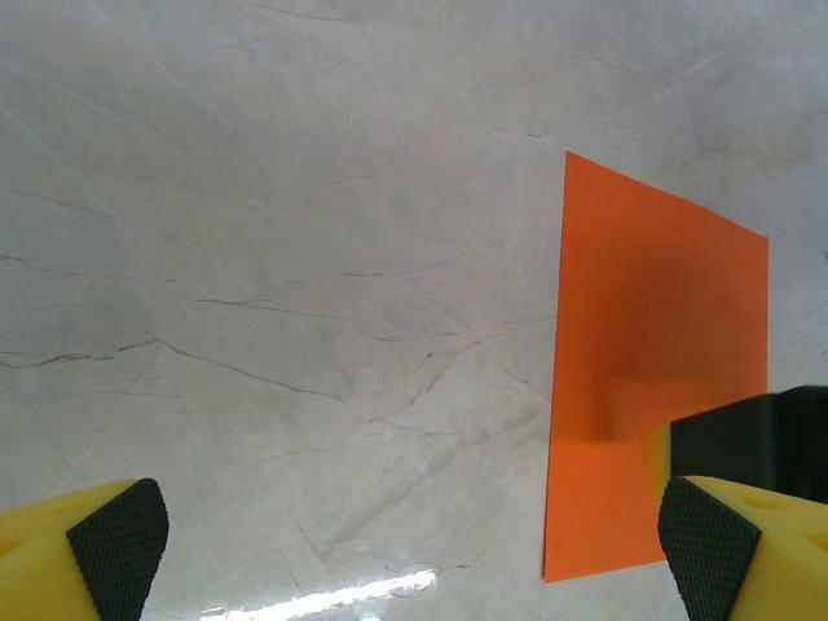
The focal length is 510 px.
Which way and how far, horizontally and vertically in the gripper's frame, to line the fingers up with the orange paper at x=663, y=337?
right: 13.4 centimeters, down: 5.5 centimeters
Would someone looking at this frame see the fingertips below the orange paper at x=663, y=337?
yep
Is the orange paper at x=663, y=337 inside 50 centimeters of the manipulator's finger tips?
yep
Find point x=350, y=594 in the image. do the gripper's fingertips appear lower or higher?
higher
